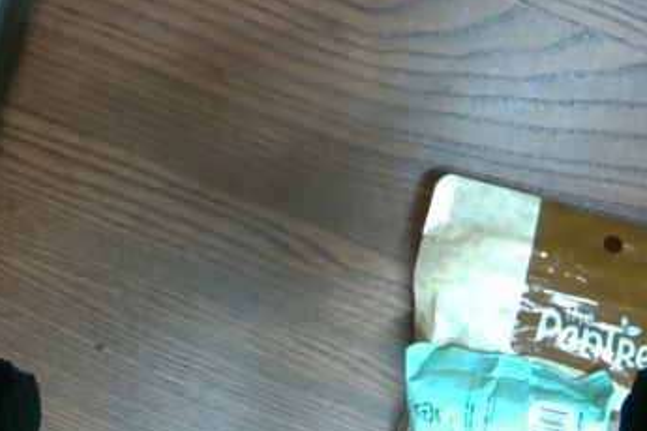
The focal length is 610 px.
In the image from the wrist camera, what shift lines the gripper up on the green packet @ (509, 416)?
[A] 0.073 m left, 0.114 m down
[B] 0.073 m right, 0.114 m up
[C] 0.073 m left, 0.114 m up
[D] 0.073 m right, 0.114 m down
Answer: [D] 0.073 m right, 0.114 m down
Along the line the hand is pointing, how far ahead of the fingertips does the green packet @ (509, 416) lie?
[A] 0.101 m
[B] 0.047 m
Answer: [A] 0.101 m
